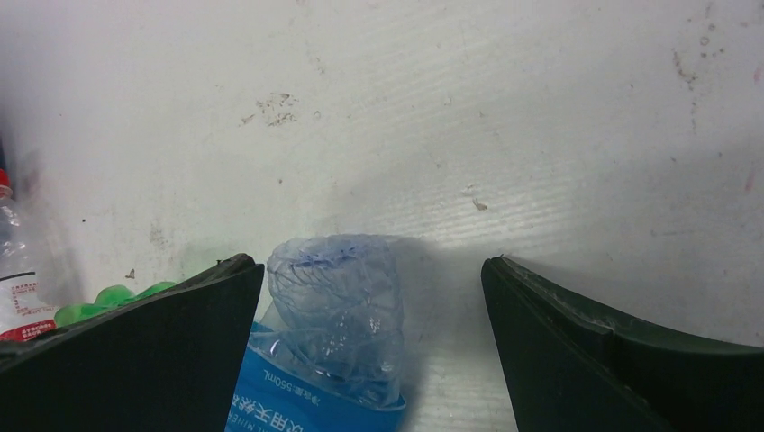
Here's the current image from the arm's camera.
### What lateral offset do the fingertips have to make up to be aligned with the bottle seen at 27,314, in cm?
23.3cm to the left

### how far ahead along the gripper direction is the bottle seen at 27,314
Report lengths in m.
0.034m

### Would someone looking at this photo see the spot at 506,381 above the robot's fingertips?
no

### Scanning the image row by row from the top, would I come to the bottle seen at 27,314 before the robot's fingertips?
no

